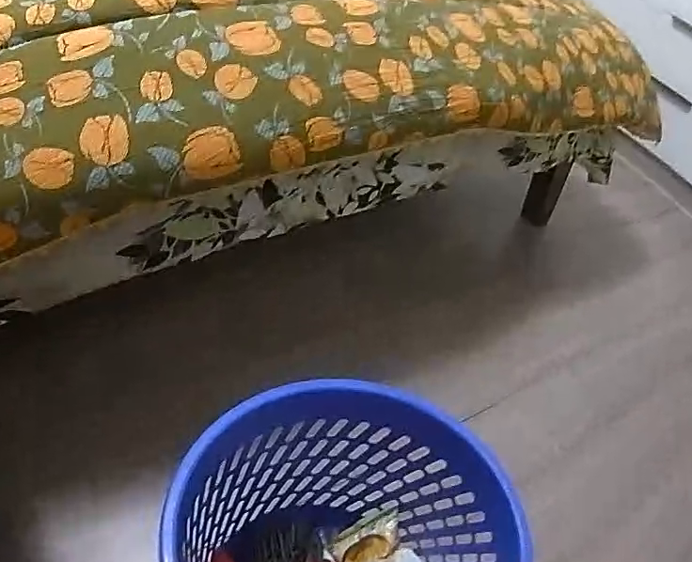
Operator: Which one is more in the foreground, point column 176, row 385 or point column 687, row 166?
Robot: point column 176, row 385
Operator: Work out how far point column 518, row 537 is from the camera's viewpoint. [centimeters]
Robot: 36.5
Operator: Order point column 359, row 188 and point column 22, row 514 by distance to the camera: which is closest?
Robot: point column 22, row 514
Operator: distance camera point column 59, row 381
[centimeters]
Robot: 67.7
